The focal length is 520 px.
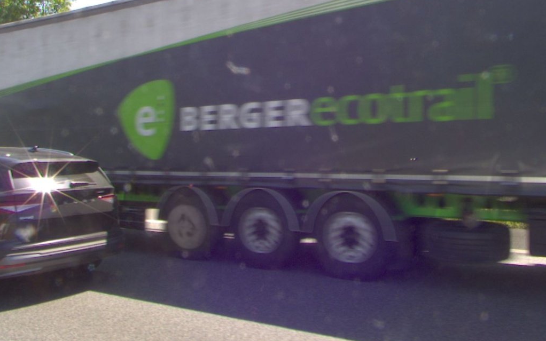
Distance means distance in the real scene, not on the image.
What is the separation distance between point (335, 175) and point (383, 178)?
616 millimetres

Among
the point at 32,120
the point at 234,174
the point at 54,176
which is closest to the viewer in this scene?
the point at 54,176

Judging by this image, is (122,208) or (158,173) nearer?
(122,208)

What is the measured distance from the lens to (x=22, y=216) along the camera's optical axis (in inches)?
211

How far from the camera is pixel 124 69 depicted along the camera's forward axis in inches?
328

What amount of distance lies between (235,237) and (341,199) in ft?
5.16

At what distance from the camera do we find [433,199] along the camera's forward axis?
20.8ft

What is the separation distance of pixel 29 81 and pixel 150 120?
3203 millimetres

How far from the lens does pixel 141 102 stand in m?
8.14

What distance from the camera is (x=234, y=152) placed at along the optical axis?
7.18 m

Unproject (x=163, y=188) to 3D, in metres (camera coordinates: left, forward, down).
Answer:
(1.85, 8.96, 0.29)

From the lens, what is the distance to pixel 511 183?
207 inches

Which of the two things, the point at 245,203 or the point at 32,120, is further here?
the point at 32,120

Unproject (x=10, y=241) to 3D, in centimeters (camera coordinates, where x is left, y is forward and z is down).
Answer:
(263, 537, 68)

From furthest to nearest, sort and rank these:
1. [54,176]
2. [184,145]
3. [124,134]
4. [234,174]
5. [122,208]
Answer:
[124,134] → [184,145] → [234,174] → [122,208] → [54,176]

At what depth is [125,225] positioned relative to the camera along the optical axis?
6.43 metres

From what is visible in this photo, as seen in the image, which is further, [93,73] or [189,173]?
[93,73]

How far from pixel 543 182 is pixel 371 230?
1.98 meters

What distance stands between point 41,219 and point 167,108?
2882 mm

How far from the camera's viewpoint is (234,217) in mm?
7264

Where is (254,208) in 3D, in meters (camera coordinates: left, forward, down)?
(0.26, 7.25, 0.51)

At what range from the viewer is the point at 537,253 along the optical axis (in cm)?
556

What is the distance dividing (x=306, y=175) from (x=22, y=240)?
324 cm
